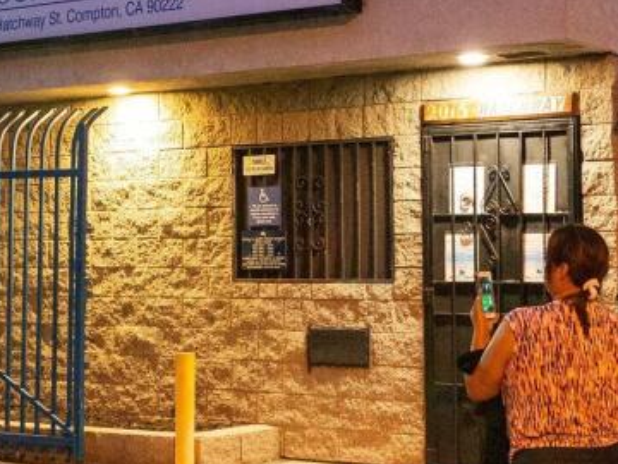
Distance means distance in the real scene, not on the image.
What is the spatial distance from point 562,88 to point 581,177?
0.60 m

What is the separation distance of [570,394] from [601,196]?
4.77 meters

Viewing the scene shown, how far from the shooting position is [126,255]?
11.8 m

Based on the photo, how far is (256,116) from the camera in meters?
11.1

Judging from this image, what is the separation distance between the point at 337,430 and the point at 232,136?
2.27m

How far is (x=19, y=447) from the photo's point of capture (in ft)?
34.0

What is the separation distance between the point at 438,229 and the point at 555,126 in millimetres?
1053

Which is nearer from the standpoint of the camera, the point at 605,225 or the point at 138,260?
the point at 605,225

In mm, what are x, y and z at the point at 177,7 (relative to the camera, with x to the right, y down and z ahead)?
(-916, -1561, 10521)

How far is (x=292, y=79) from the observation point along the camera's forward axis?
10782mm

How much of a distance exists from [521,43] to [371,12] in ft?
3.50

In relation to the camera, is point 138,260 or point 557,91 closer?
point 557,91

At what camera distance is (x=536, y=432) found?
505 centimetres

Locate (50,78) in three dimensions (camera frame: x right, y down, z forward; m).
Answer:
(-1.97, -1.17, 11.48)

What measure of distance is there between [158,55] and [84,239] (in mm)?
1599

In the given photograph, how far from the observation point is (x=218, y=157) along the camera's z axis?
11.3 metres

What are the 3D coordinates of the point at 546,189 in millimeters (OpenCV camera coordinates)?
(1505, -273, 9796)

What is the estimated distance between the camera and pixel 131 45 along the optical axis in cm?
1102

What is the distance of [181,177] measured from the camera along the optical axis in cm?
1146

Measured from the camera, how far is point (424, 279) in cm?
1023
